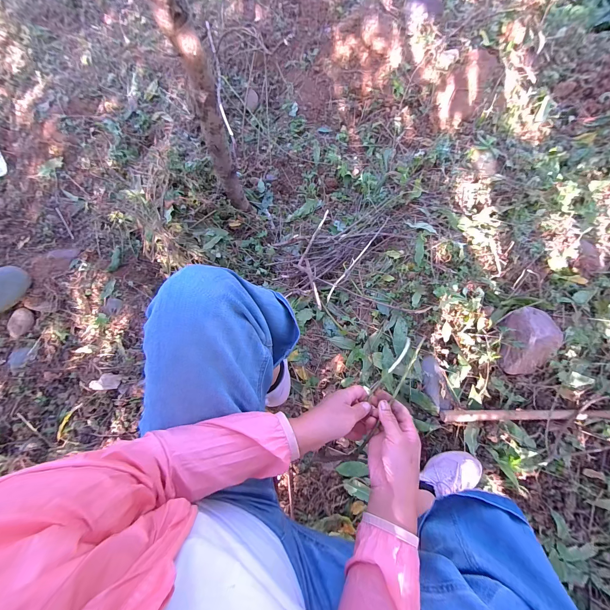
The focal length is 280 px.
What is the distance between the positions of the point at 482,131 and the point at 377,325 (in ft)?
2.513

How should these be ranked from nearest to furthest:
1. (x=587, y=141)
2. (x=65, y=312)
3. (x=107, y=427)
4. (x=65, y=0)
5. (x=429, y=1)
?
(x=107, y=427) < (x=65, y=312) < (x=587, y=141) < (x=429, y=1) < (x=65, y=0)

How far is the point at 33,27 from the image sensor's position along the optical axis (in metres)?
1.239

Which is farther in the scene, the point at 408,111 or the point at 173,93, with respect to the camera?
the point at 173,93

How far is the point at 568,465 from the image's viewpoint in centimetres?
70.4

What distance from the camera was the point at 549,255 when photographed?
0.822 m

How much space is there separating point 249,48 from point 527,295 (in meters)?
1.332

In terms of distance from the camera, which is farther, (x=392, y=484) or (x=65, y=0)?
(x=65, y=0)

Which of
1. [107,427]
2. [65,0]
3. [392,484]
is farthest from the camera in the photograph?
[65,0]

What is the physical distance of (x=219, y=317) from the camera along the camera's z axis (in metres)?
0.343

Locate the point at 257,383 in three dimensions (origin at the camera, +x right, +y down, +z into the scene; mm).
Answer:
(-69, 115, 411)

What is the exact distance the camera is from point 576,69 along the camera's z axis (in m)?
1.029

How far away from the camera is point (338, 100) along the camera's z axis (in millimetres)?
1105

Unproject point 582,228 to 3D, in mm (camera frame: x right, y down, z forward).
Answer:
(799, -218, 820)

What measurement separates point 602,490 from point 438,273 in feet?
2.174

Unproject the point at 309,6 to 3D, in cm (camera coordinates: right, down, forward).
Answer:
(1.9, -115.4, 110.4)

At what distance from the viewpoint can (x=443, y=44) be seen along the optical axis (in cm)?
102.3

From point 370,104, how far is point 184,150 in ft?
2.299

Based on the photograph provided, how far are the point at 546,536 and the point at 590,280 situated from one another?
67.6 centimetres

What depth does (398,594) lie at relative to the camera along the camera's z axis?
308 millimetres

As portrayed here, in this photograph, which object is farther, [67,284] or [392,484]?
[67,284]

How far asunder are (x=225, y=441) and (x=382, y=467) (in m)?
0.212

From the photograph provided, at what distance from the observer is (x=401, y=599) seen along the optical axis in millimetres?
308
